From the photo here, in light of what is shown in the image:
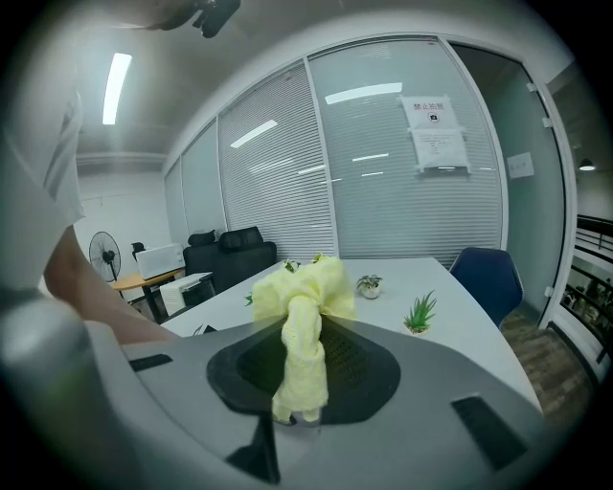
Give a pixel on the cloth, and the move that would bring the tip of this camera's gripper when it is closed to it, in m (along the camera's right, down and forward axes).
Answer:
(304,305), offset (0.007, -0.009, -0.008)

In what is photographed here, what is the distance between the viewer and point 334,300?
0.113 metres

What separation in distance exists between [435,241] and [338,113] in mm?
1004

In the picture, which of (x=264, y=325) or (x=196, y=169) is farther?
(x=196, y=169)

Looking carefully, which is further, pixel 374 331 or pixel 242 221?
pixel 242 221

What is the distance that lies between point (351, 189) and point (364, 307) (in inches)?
27.13

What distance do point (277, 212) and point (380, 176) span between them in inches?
30.03

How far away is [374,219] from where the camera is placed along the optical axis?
31.84 inches

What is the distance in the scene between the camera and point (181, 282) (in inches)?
35.38

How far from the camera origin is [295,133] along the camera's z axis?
894 mm

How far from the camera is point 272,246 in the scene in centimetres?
109.5

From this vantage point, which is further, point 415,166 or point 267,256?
point 267,256

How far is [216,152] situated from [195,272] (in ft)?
4.259

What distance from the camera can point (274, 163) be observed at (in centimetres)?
101.7

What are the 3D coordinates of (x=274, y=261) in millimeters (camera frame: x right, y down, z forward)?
(-231, 138, 1084)

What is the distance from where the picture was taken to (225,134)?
3.929 ft

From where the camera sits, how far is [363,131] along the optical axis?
712mm

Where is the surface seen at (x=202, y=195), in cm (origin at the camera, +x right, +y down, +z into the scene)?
(-128.1, -60.5, 154.3)
